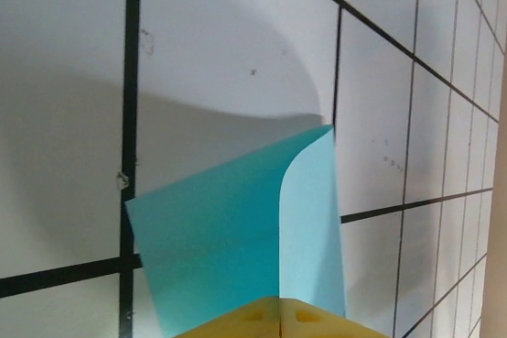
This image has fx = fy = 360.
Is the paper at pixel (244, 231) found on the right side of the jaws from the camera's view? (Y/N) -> N
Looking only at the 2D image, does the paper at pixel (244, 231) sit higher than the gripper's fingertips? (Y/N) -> Y.
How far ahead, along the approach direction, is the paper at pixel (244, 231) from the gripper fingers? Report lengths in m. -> 0.035 meters along the approach axis.
